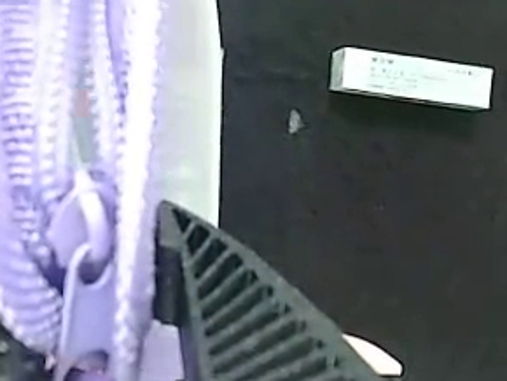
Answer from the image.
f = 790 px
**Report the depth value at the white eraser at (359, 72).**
29.4 cm

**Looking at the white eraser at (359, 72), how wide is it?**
1.6 cm

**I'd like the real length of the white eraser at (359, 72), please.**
6.0 cm

